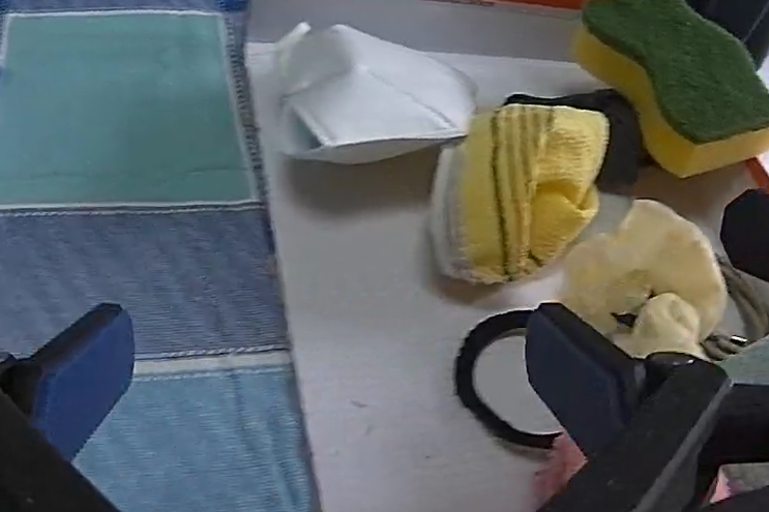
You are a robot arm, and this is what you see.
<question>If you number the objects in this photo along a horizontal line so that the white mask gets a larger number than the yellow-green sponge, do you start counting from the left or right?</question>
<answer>right</answer>
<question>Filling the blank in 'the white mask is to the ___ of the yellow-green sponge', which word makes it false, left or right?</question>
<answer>right</answer>
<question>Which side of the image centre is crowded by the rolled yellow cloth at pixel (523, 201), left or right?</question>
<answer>right</answer>
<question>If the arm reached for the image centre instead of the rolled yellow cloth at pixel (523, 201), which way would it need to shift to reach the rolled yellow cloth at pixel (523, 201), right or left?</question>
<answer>right</answer>
